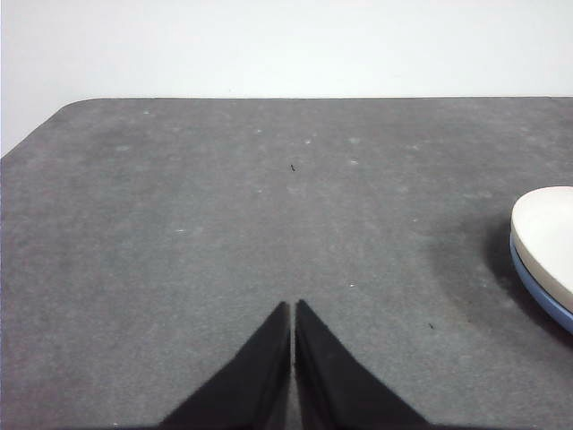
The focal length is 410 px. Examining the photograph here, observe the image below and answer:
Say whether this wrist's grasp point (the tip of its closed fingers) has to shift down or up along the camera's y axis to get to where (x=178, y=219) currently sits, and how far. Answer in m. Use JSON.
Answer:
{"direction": "up", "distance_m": 0.026}

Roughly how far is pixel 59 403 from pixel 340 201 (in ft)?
0.938

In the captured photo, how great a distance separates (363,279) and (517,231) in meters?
0.116

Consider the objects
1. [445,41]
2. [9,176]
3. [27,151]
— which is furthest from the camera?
[445,41]

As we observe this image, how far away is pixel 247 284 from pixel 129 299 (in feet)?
0.274

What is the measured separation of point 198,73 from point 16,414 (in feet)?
1.854

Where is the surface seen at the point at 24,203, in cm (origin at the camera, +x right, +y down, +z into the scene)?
(-25.8, -1.1, 39.3)

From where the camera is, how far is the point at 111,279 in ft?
1.007

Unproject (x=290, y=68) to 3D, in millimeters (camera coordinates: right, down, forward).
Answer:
(-4, -245, 679)

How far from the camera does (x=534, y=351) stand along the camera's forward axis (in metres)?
0.261

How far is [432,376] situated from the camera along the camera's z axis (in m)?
0.244

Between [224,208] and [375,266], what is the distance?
157 mm

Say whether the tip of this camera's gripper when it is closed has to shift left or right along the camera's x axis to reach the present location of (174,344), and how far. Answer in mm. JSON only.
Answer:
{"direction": "left", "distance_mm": 76}

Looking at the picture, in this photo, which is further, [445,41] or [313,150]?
[445,41]

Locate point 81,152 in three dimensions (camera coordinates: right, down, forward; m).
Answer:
(-0.256, -0.076, 0.492)

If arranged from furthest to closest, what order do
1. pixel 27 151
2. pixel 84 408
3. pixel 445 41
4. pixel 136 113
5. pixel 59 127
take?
1. pixel 445 41
2. pixel 136 113
3. pixel 59 127
4. pixel 27 151
5. pixel 84 408

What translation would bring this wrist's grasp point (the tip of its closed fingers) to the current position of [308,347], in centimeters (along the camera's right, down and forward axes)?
(0.2, 0.0, -3.1)

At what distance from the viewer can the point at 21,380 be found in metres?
0.233

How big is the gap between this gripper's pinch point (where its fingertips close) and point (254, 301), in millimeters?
173

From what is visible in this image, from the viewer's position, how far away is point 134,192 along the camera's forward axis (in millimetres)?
418

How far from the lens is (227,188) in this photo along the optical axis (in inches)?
16.90

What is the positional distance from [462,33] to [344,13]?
20.4 centimetres

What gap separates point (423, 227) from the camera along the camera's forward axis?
37.8 cm

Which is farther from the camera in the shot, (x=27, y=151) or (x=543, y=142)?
(x=543, y=142)

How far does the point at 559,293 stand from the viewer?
0.258 meters

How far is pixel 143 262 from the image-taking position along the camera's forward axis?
324mm

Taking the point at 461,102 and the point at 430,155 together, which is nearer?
the point at 430,155
